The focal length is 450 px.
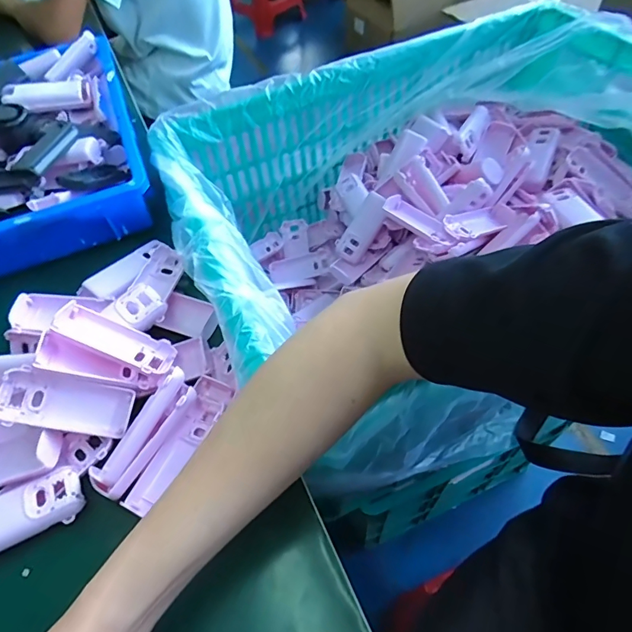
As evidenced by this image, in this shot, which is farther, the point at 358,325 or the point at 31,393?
the point at 31,393

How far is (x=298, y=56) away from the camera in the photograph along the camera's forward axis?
91.98 inches

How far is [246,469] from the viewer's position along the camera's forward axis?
273 mm

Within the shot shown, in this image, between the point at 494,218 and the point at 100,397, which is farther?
the point at 494,218

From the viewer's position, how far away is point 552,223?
0.561 m

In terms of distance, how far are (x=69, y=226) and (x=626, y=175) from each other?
74.4 centimetres

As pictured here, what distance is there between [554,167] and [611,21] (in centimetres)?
19.8

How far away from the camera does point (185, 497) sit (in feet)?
0.869

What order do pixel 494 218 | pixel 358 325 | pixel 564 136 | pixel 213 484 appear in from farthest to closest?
1. pixel 564 136
2. pixel 494 218
3. pixel 358 325
4. pixel 213 484

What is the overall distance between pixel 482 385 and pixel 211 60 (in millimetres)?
1102

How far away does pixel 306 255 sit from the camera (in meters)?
0.763

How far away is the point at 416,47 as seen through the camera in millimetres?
661

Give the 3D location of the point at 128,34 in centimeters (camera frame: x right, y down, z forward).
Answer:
(-43.4, -65.0, 101.3)

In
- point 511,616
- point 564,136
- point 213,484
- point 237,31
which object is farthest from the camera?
point 237,31

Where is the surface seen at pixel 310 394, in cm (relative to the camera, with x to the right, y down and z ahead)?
(-0.4, 4.8, 27.5)

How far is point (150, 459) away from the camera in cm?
37.1

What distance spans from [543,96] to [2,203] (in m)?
0.769

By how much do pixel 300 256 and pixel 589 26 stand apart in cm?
53.2

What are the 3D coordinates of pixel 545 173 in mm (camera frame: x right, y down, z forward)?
(352, -219, 694)

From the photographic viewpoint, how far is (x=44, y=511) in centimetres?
35.4

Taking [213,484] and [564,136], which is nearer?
[213,484]

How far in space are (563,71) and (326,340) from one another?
0.643 m

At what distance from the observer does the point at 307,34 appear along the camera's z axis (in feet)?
7.813
